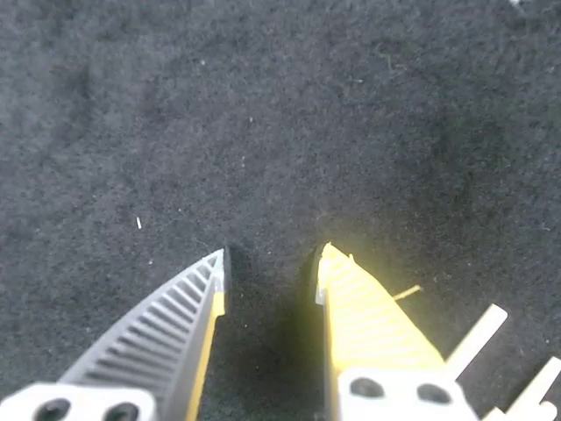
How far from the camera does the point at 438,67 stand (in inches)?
4.61

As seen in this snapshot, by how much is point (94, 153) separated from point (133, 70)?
0.026m

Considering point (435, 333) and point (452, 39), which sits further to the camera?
point (435, 333)

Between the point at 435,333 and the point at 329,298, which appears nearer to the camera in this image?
the point at 329,298

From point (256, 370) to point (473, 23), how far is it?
0.126 meters

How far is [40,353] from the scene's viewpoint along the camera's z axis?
0.125m

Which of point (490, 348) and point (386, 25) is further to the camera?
point (490, 348)

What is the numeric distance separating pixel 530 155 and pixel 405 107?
0.147 ft

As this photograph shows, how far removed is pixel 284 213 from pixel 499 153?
2.75 inches

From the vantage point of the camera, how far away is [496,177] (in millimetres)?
127

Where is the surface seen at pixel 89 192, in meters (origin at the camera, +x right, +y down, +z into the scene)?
(-0.052, -0.003, 0.115)

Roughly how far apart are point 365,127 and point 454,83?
0.029 metres

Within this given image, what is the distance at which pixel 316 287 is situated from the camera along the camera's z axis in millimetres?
111

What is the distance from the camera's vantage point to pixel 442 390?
2.83 inches

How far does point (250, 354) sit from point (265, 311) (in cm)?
1.6

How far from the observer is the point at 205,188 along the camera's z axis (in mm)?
118

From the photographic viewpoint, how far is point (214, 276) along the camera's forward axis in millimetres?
105

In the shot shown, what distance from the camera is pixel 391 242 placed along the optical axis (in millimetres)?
128

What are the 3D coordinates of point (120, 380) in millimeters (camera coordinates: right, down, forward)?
(-28, 33, 74)

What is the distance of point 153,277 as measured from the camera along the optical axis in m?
0.122

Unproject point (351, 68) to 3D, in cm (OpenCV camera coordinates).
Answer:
(2.3, -3.9, 11.5)
